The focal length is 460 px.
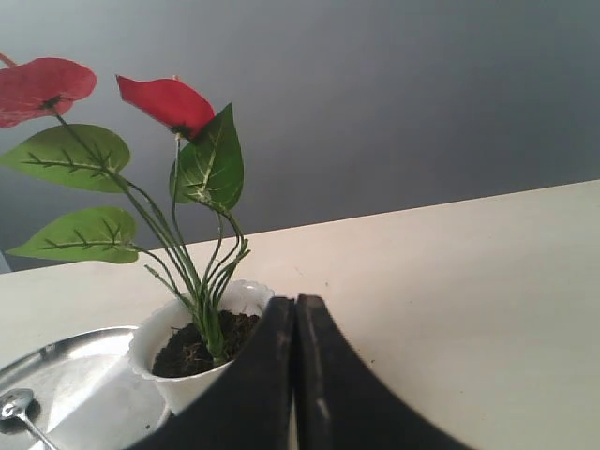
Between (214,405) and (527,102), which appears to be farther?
(527,102)

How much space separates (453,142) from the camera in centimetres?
94.5

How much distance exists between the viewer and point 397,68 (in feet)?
2.936

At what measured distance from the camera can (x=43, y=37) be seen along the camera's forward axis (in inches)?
37.68

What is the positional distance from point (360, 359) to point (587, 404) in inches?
13.55

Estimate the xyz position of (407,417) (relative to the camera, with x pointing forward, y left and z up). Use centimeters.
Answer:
(6.7, -1.6, -3.0)

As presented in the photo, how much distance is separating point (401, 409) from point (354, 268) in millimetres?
521

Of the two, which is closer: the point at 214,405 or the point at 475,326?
the point at 214,405

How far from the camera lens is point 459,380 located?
38.8 centimetres

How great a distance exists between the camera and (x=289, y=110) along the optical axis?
95.5cm

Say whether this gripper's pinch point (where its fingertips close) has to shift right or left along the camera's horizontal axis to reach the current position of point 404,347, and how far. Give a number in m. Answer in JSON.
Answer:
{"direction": "right", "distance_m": 0.100}

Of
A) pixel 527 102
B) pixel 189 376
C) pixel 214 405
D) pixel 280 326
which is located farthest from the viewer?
pixel 527 102

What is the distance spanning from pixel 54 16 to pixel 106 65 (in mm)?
131

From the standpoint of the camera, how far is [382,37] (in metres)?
0.875

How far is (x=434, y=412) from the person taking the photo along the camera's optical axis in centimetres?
36.5

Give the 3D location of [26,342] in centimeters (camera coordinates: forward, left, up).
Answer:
(59.4, 34.6, -17.1)

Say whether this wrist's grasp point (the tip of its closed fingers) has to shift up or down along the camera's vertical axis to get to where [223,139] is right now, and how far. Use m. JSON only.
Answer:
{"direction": "up", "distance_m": 0.097}

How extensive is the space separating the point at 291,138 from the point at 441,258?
1.652ft

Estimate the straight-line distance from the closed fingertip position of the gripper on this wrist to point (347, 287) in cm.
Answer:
44.0

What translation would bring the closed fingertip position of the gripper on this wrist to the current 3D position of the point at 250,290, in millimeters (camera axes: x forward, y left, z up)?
(298, 43, -43)

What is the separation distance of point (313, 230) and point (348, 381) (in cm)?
64.1

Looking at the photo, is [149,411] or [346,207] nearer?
[149,411]

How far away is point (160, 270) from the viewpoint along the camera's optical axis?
704 millimetres

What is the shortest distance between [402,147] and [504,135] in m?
0.197

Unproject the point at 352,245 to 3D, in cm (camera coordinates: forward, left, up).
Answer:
(64.4, -7.4, -5.2)

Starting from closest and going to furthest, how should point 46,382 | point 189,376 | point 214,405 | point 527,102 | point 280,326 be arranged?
1. point 214,405
2. point 280,326
3. point 189,376
4. point 46,382
5. point 527,102

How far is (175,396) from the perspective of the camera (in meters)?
0.343
